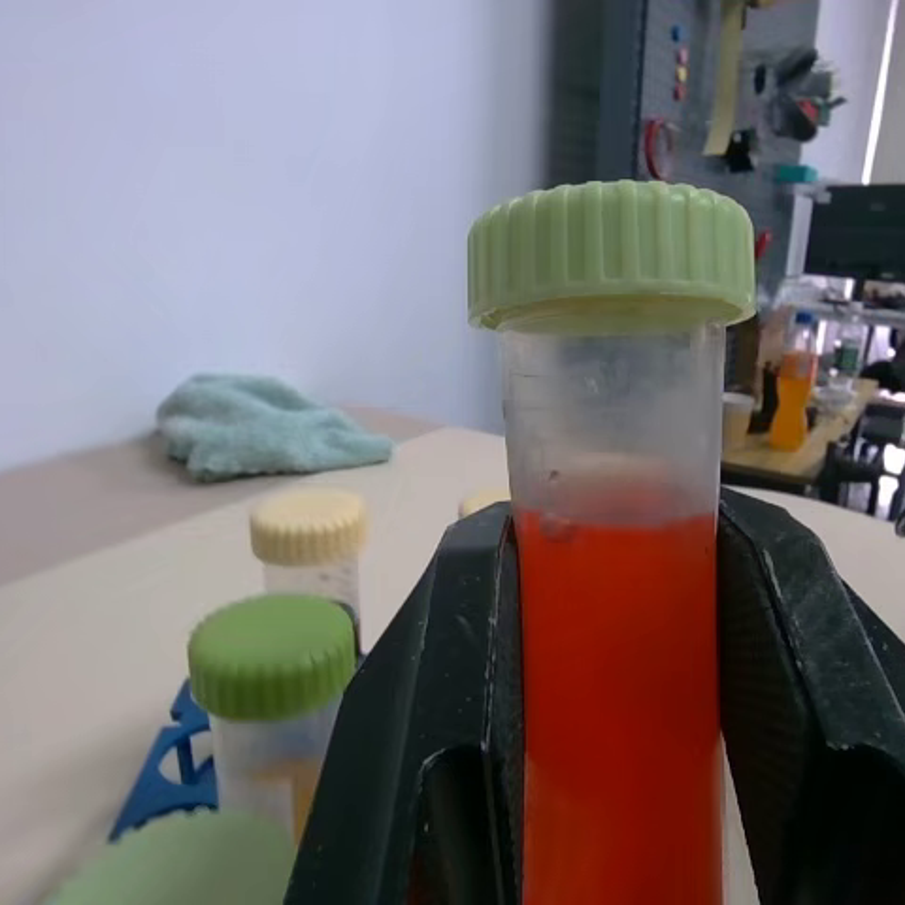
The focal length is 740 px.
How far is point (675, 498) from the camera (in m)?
0.080
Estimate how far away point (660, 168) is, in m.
1.111
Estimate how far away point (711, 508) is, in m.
0.084
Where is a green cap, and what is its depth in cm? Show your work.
Pixel: (272, 655)
Opposite edges: (188, 663), (354, 651)
Apparent size = √((354 - 188)² + (663 - 651)²) = 166 px
Real size ≈ 3.4 cm
Depth = focal length × real size / apparent size = 740 × 3.4 / 166 = 15.2 cm
